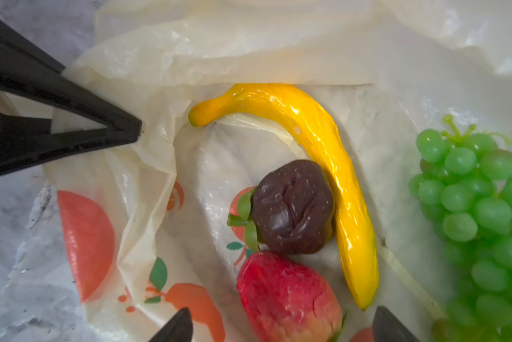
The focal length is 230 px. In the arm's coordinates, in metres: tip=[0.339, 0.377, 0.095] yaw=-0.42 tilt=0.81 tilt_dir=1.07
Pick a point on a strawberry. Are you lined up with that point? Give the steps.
Strawberry: pixel (286, 304)
Going straight down, the gripper lands at: (280, 311)
Error right in the image ≈ 0.004 m
Error up in the image ≈ 0.004 m
Image right, in the arm's axes = (cos(yaw), sin(yaw)) = (cos(-0.42), sin(-0.42)) = (0.913, -0.408)
Image up, in the arm's axes = (-sin(yaw), cos(yaw)) = (0.408, 0.913)
Move = error right × image right + error up × image up = 0.004 × (0.913, -0.408) + 0.004 × (0.408, 0.913) = (0.005, 0.002) m
Target = tip + move = (0.339, 0.377) + (0.005, 0.002) = (0.344, 0.379) m
Distance to move = √(0.005² + 0.002²) = 0.005 m
Lined up (within 0.02 m)? 0.005 < 0.02, so yes
